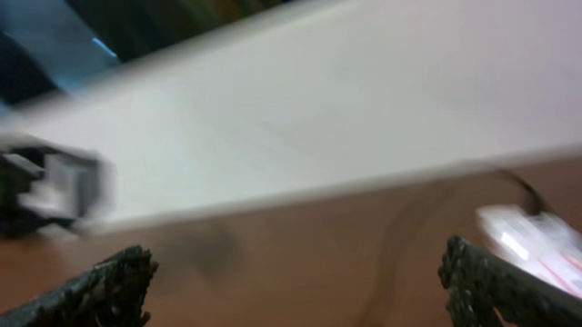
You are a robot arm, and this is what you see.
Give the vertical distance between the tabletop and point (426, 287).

About 0.0 in

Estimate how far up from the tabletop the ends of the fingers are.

About 8.7 in

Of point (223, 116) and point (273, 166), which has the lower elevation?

Point (273, 166)

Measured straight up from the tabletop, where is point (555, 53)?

About 6.6 in

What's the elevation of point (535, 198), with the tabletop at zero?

About 0.0 in

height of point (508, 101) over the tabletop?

About 4.1 in

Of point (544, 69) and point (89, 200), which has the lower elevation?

Point (544, 69)

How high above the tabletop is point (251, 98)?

About 9.2 in

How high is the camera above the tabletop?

About 11.1 in

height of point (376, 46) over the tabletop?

About 10.3 in

